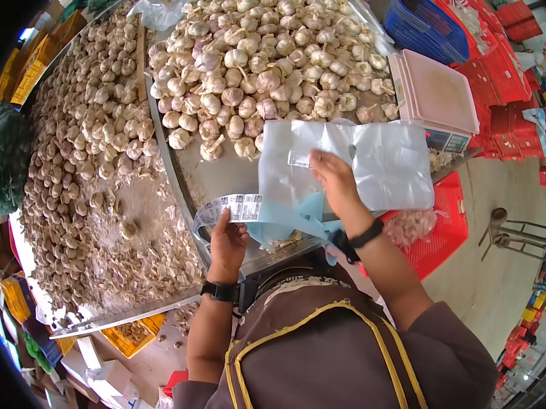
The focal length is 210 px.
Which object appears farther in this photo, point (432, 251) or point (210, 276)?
point (432, 251)

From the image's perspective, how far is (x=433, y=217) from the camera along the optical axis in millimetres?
964

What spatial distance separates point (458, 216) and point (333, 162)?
1021 mm

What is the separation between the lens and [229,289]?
37.5 centimetres

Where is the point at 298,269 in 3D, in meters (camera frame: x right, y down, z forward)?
(0.059, 0.157, 0.487)

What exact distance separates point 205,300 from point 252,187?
11.89 inches

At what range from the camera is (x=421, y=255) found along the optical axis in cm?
95.4

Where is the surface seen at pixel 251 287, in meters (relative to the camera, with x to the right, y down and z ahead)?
(-0.044, 0.159, 0.381)

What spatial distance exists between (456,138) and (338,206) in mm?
571

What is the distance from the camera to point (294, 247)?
21.22 inches

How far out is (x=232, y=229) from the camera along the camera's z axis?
1.494 feet

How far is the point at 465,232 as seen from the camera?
2.707 feet

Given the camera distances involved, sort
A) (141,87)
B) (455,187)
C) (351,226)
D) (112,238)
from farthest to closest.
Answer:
1. (455,187)
2. (112,238)
3. (141,87)
4. (351,226)

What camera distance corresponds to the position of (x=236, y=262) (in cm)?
39.8

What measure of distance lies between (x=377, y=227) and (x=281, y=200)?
25.0 cm

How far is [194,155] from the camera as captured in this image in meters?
0.50

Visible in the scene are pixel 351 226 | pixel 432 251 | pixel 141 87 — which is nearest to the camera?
pixel 351 226

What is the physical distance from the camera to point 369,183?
19.98 inches

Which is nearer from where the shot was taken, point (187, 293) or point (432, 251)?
point (187, 293)

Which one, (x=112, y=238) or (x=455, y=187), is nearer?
(x=112, y=238)

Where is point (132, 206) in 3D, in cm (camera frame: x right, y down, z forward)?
(-40.7, 0.4, 50.8)

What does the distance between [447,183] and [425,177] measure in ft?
2.08

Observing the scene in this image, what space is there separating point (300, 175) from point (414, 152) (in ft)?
1.06
